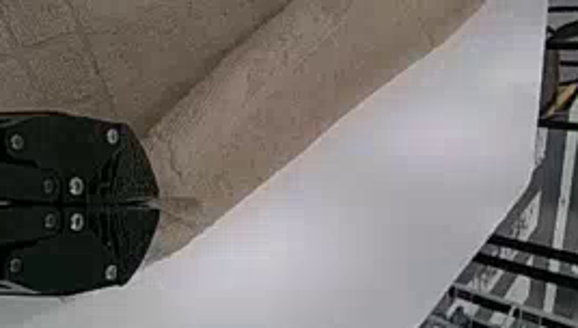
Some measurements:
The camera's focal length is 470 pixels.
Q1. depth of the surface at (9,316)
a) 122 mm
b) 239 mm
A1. b

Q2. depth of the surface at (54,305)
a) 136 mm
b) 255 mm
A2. b

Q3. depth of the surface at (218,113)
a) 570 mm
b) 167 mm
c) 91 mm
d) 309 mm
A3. d

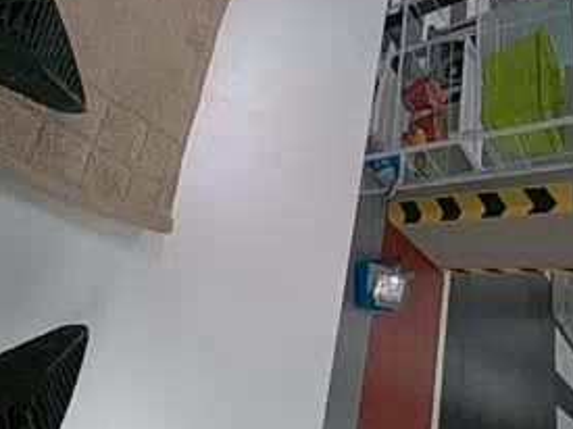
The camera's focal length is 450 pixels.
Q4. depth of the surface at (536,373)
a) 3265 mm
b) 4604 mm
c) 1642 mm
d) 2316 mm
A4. b

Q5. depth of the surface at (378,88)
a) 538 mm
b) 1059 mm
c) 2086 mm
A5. c

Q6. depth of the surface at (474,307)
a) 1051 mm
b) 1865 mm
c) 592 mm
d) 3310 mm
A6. d

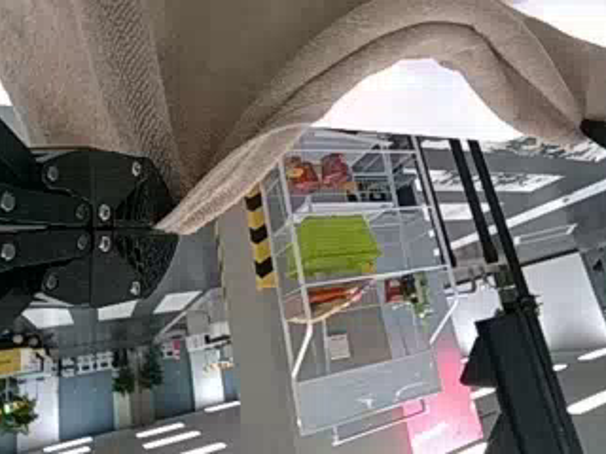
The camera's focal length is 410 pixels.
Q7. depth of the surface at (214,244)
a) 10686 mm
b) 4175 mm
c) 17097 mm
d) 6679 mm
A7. b

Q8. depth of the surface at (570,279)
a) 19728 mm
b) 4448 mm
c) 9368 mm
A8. c

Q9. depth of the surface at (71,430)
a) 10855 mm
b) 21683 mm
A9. a

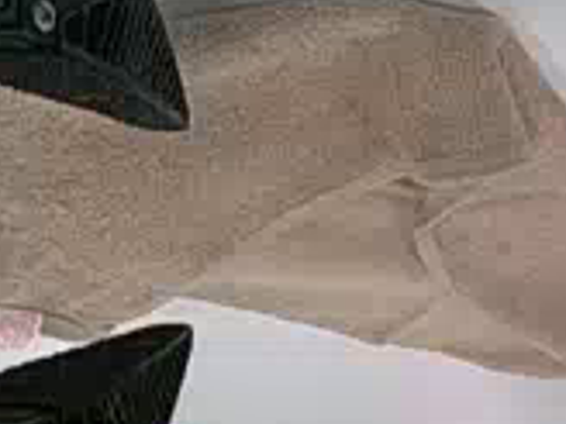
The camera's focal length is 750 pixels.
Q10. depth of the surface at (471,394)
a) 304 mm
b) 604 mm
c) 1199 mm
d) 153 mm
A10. b

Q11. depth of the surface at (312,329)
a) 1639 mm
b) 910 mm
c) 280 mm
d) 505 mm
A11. d

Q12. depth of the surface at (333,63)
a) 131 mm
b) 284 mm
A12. b

